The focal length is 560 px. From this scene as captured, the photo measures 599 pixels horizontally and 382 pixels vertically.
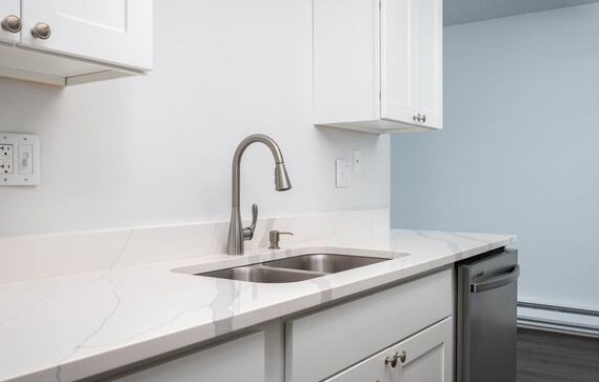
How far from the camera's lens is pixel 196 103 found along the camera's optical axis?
1691 millimetres

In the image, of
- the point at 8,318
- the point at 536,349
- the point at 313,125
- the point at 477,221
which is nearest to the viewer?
the point at 8,318

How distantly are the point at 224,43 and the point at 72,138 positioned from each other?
2.14 feet

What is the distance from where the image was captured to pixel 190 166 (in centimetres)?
168

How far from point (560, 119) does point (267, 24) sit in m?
2.99

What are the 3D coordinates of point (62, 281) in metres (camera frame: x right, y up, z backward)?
(-0.51, -0.20, -1.21)

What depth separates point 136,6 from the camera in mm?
1104

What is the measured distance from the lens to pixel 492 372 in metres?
2.04

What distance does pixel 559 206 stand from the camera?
416cm

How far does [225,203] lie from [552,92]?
3.31m

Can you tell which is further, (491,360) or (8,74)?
(491,360)

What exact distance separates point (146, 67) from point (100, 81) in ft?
0.93

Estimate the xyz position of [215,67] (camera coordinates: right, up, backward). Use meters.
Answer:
(-0.27, 0.39, -1.76)

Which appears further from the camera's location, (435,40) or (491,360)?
(435,40)

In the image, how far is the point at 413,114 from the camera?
2.29 m

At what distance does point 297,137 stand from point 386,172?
79cm

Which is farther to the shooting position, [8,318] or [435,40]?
[435,40]

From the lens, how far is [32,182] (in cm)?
125

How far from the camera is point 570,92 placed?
13.5ft

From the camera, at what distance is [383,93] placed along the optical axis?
2.09m

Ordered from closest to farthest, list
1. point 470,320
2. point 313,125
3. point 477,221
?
1. point 470,320
2. point 313,125
3. point 477,221

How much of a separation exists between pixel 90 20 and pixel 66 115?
1.25 feet

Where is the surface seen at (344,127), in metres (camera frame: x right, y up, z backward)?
(0.20, 0.27, -2.40)
